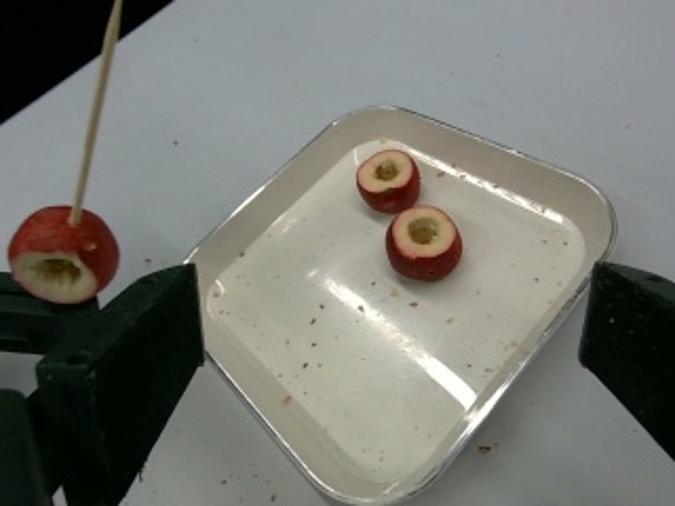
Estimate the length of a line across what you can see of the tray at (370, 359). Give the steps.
True span ≈ 15.0 cm
Edges: (260, 417), (523, 154)
Span in pixels = √((523 - 260)² + (417 - 154)²) = 372 px
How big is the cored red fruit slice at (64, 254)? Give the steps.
True span ≈ 3.2 cm
Edges: (64, 207), (64, 302)
Span in pixels = 302 - 207 = 95 px
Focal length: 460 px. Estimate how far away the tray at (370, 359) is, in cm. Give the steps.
Depth = focal length × true span / span in pixels = 460 × 15.0 / 372 = 18.5 cm
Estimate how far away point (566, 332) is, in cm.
16.8
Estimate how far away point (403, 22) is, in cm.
31.7
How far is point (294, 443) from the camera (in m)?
0.160
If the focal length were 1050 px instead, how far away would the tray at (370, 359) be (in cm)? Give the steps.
Depth = focal length × true span / span in pixels = 1050 × 15.0 / 372 = 42.3 cm
